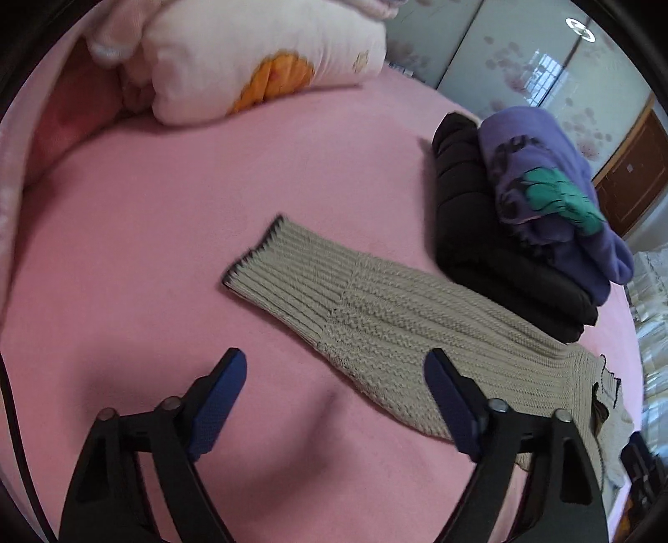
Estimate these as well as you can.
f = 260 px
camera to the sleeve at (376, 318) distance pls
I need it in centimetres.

It's roughly 18.9 centimetres from the lens.

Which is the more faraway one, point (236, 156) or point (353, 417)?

point (236, 156)

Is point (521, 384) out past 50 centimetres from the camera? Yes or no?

no

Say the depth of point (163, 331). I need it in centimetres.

Estimated at 14.1 centimetres.

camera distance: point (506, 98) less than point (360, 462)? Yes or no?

no

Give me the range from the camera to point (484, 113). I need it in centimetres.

Somewhere near 134.4 centimetres.

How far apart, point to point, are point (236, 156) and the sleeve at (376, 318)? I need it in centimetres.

Estimated: 22.7 centimetres.

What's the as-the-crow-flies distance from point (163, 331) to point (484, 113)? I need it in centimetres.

roughly 215.0 centimetres

